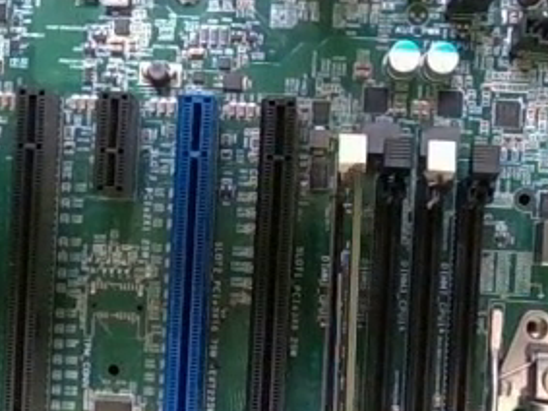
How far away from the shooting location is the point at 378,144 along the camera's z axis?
7.50 inches

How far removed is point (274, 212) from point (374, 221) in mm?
25

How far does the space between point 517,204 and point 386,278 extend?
0.126ft

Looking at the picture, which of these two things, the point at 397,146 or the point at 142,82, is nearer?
the point at 397,146

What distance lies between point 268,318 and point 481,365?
55 mm

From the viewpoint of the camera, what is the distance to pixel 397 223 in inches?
7.52

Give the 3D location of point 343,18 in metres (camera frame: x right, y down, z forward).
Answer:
(0.018, -0.047, 0.200)

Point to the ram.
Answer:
[351,320]

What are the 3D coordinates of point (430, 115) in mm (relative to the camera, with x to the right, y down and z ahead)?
(40, -22, 197)

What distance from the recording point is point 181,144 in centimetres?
19.0

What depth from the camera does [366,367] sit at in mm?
189

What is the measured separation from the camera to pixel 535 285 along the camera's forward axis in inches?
7.53

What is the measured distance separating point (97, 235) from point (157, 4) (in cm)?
6.1

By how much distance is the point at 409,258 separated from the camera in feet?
0.629

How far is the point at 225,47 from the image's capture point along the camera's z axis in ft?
0.658

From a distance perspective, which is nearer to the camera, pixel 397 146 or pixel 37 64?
pixel 397 146

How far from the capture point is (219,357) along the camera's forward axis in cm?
19.3
